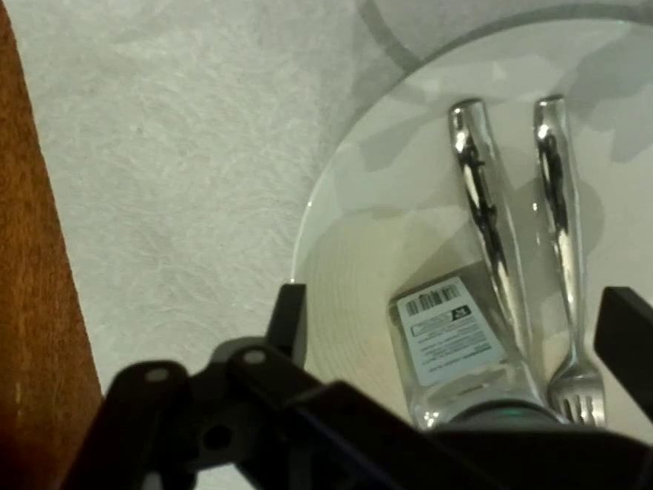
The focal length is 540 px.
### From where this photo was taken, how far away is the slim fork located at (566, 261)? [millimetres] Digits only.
235

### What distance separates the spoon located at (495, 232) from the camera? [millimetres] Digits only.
233

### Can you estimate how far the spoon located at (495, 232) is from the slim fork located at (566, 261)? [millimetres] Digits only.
35

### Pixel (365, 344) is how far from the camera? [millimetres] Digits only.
253

